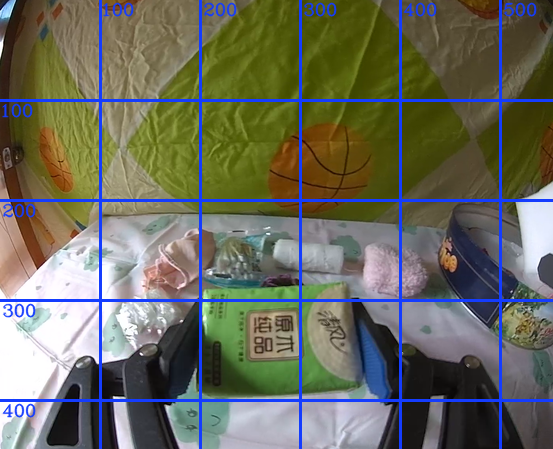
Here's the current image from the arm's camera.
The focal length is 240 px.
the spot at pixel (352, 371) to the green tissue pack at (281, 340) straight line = 3 centimeters.
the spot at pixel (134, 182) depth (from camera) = 36 centimeters.
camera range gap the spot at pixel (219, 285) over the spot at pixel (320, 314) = 14 centimeters.
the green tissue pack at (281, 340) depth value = 9 centimeters.
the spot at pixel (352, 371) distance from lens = 8 centimeters.
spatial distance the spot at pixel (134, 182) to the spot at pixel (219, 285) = 27 centimeters.
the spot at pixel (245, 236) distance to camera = 35 centimeters.
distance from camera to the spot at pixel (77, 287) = 23 centimeters.
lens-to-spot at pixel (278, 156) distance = 32 centimeters.
